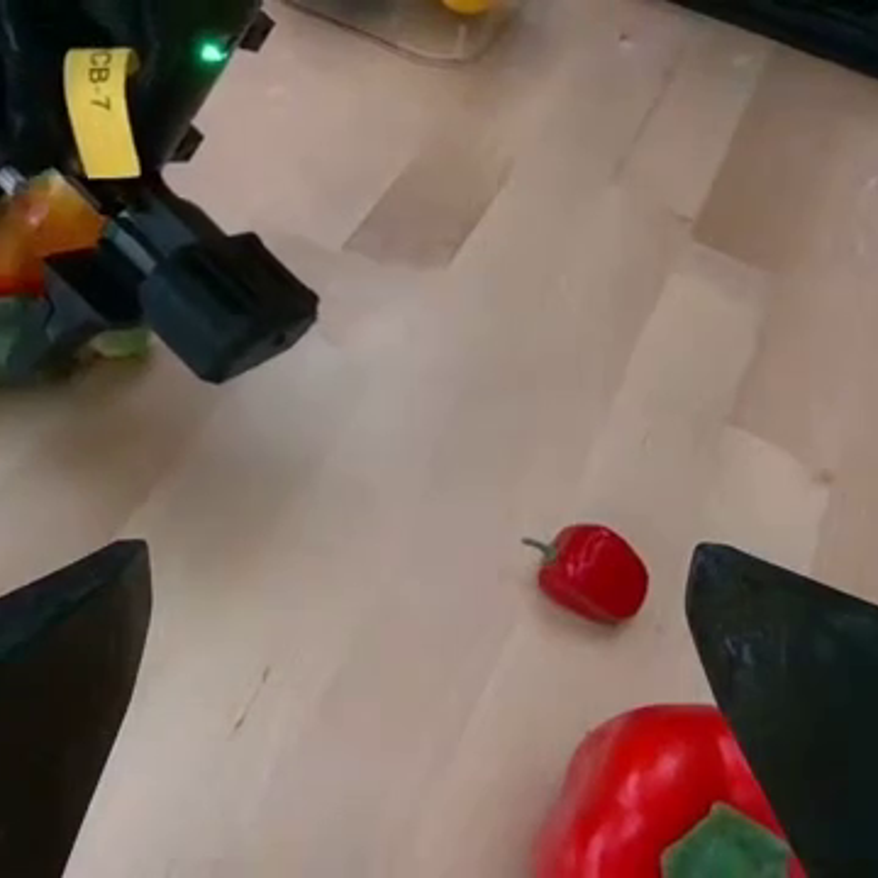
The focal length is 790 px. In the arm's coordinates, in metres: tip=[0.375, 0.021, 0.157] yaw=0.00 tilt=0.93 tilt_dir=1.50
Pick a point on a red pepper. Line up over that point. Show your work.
Red pepper: at (593, 576)
Where the gripper would land: (335, 794)
Offset right in the picture ≈ 0.087 m
Offset up in the picture ≈ 0.067 m
Picture right, in the arm's axes = (cos(yaw), sin(yaw)) = (cos(0.00), sin(0.00)) = (1.000, 0.000)
Picture up, in the arm's axes = (-sin(yaw), cos(yaw)) = (0.000, 1.000)
Move = offset right * picture right + offset up * picture up = 0.087 * (1.000, 0.000) + 0.067 * (0.000, 1.000) = (0.087, 0.067) m
Goal = tip + move = (0.375, 0.021) + (0.087, 0.067) = (0.462, 0.088) m
Distance to move = sqrt(0.087^2 + 0.067^2) = 0.110 m
Lined up before moving (within 0.02 m)? 0.110 >= 0.02, so no
